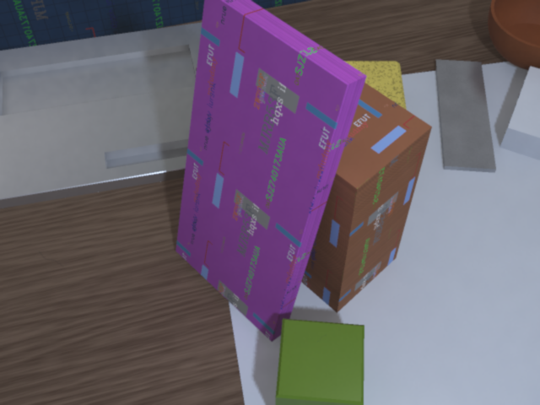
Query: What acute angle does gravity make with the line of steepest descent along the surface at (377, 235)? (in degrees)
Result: approx. 0 degrees
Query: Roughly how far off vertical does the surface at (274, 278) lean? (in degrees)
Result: approx. 14 degrees
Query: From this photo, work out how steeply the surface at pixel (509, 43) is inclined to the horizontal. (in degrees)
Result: approx. 85 degrees
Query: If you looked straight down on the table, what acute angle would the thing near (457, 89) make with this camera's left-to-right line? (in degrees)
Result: approx. 85 degrees
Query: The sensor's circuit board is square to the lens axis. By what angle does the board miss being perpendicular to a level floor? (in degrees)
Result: approx. 53 degrees
